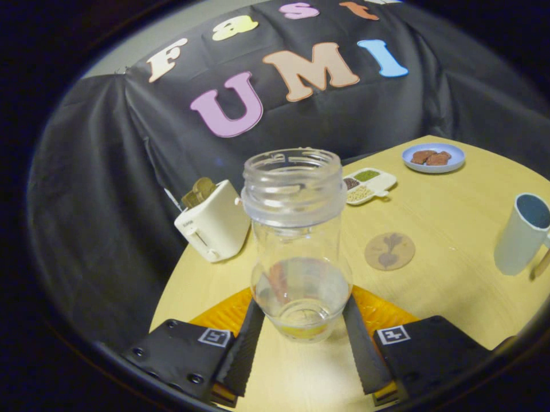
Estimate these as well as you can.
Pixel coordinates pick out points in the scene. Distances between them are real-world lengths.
the spot at pixel [197, 92] → the spot at pixel [459, 278] length: 1027 millimetres.
the spot at pixel [271, 273] camera range: 94 millimetres.
the spot at pixel [197, 92] or the spot at pixel [366, 321] in front: The spot at pixel [366, 321].
measured depth of the spot at pixel [317, 182]: 67 millimetres.
